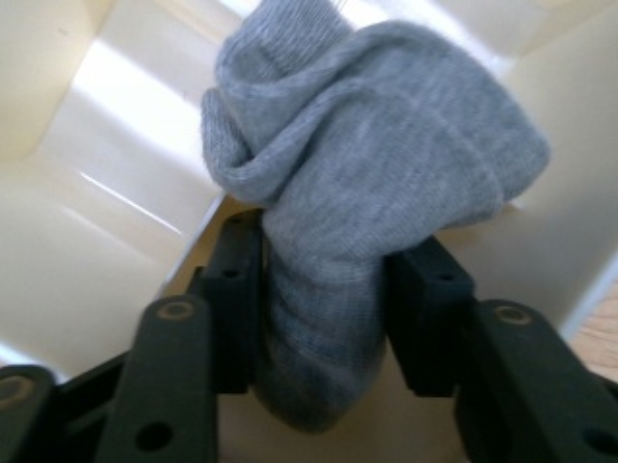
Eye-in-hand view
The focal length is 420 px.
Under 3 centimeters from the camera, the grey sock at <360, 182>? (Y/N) N
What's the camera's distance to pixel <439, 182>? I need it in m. 0.077 meters
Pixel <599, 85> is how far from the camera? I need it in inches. 3.7 inches
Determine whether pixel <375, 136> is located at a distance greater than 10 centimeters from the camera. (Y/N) N
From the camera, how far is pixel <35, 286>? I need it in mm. 79 millimeters
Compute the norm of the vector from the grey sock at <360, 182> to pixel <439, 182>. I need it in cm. 1.4 centimeters
